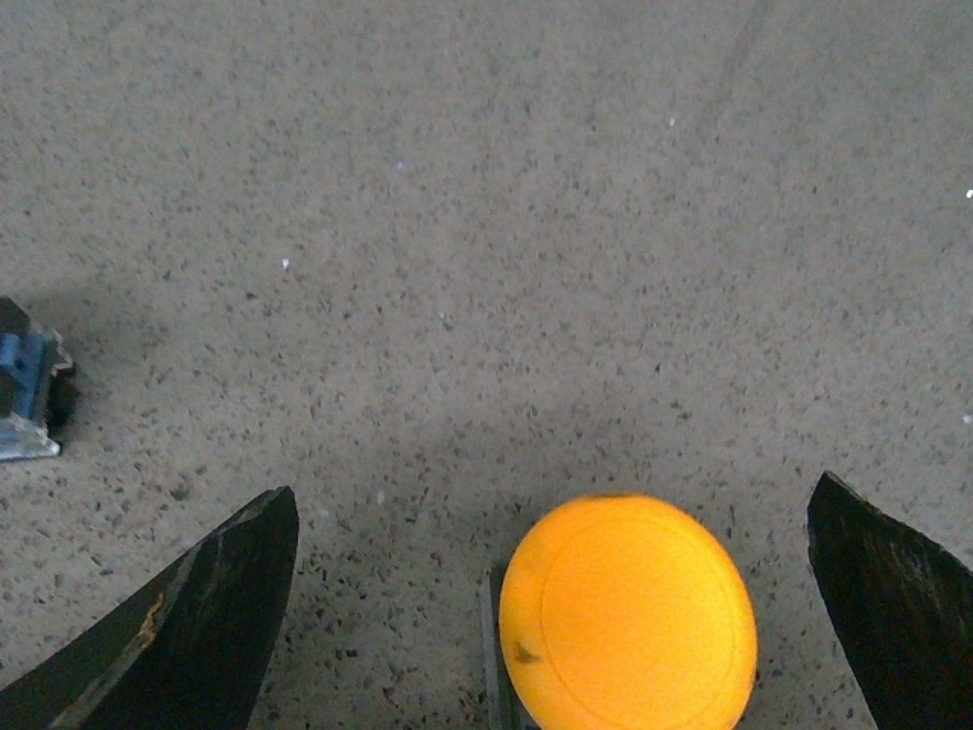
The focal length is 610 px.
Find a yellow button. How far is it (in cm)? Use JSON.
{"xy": [630, 630], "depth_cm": 8.7}
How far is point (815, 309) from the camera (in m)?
0.22
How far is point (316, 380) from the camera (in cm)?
18.1
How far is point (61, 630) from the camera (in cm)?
14.0
